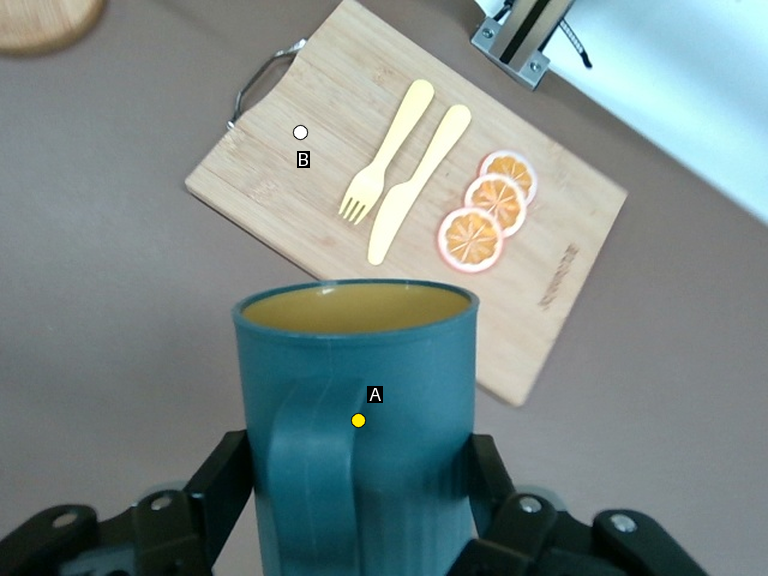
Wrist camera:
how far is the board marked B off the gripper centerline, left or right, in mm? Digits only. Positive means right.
-64
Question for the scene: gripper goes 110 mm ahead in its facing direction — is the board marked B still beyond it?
Yes
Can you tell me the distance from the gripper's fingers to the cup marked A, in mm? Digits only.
54
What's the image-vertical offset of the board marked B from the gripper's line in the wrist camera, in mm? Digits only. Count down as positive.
-178
